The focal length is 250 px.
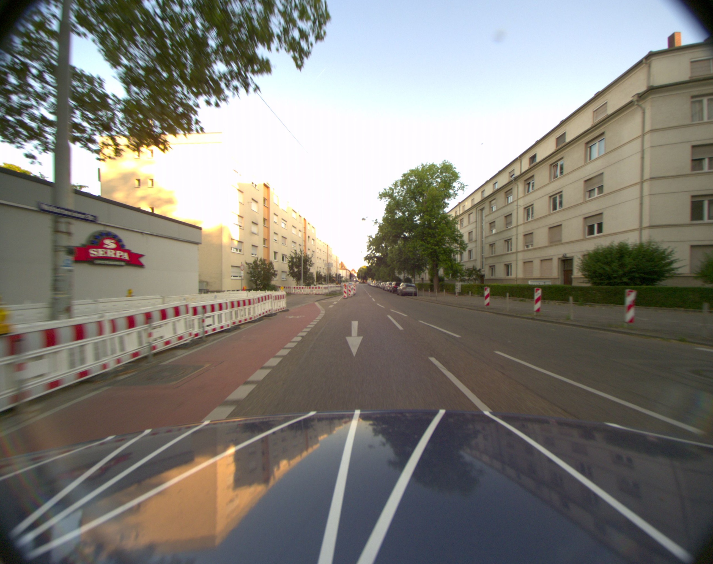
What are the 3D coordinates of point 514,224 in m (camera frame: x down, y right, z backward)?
(-7.10, 18.48, -29.57)

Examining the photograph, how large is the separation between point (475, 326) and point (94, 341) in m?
9.89

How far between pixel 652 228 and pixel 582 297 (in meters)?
7.31

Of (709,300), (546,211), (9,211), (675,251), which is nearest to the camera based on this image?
(9,211)

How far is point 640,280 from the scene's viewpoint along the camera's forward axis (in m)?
13.8

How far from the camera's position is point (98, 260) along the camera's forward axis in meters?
8.50

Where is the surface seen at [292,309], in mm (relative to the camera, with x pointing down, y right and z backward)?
(1653, -4365, -16767)

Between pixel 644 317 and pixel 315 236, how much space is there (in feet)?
182

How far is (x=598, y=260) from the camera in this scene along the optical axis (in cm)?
1466

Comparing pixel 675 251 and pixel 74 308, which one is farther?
pixel 675 251

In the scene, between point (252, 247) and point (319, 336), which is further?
point (252, 247)

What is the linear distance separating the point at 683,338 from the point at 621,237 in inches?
628

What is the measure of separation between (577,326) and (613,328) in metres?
0.87

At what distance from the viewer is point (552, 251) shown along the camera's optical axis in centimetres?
2368

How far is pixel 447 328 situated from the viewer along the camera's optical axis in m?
8.64

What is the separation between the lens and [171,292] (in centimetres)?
1170

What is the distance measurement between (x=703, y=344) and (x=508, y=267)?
1091 inches

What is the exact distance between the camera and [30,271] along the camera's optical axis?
700 centimetres

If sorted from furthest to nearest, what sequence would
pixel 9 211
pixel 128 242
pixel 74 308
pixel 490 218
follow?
pixel 490 218
pixel 128 242
pixel 9 211
pixel 74 308

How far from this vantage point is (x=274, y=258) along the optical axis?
36.0 metres

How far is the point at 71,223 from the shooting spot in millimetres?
5692

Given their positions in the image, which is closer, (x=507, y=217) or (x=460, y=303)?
(x=460, y=303)

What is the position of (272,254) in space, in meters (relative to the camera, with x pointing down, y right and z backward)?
(-4.21, -12.03, -35.31)
